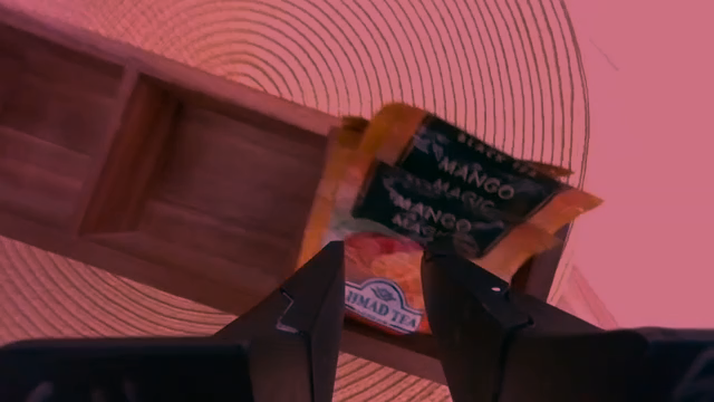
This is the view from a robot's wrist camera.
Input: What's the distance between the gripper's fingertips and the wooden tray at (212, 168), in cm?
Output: 11.8 centimeters
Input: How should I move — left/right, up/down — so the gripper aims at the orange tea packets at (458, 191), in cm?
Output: 1.9 centimeters to the right / 2.1 centimeters up
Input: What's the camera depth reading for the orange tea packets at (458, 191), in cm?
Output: 10.5 centimeters
